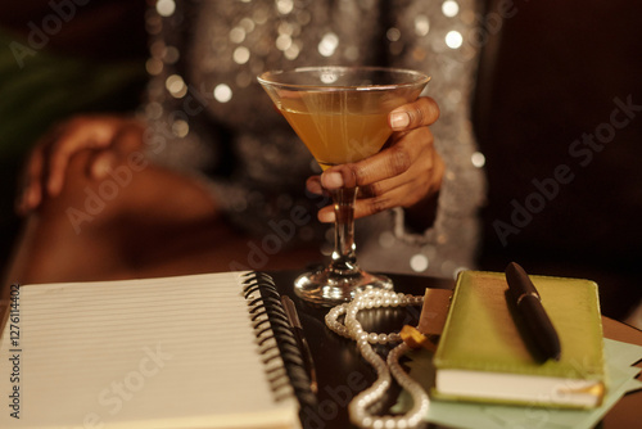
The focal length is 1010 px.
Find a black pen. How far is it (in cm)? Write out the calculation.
Pixel: (532, 312)
Edge pixels: (509, 263), (556, 360)
Apparent size = √((556 - 509)² + (360 - 263)²) = 108 px
True size ≈ 6.4 cm
Depth = focal length · true size / apparent size = 1010 · 6.4 / 108 = 59.9 cm
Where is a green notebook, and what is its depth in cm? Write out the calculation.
Pixel: (506, 353)
Edge pixels: (439, 342), (602, 348)
Apparent size = √((602 - 439)² + (348 - 342)²) = 163 px
True size ≈ 9.2 cm
Depth = focal length · true size / apparent size = 1010 · 9.2 / 163 = 57.0 cm
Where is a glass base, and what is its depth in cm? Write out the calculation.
Pixel: (337, 285)
Edge pixels: (294, 289), (392, 281)
Apparent size = √((392 - 294)² + (289 - 281)²) = 98 px
True size ≈ 7.4 cm
Depth = focal length · true size / apparent size = 1010 · 7.4 / 98 = 76.3 cm
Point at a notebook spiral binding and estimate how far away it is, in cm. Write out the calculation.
Pixel: (276, 341)
Edge pixels: (252, 272), (302, 406)
Apparent size = √((302 - 252)² + (406 - 272)²) = 143 px
True size ≈ 8.4 cm
Depth = focal length · true size / apparent size = 1010 · 8.4 / 143 = 59.3 cm
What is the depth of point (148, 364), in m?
0.581
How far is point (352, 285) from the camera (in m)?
0.758
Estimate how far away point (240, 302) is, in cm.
64.7
